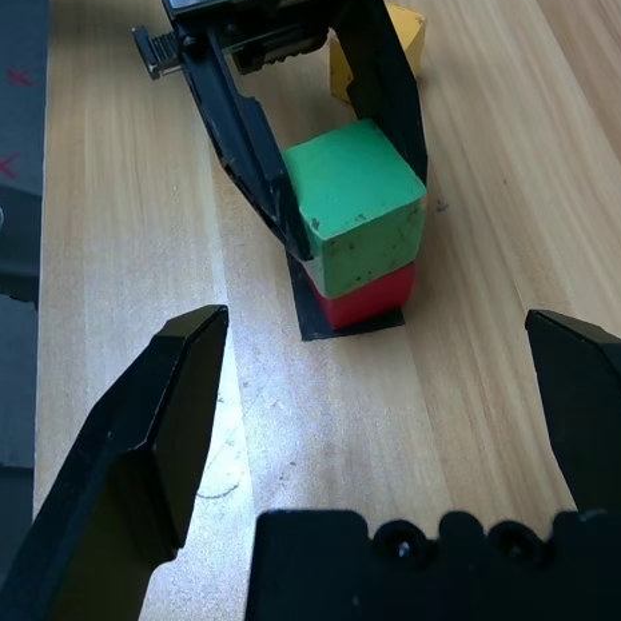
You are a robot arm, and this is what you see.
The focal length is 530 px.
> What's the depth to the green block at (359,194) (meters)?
0.171
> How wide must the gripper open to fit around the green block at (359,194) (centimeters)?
4.1
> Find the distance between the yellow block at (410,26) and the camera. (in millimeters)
275
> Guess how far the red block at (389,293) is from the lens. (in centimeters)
23.3
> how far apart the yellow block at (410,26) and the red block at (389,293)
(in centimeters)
14.8
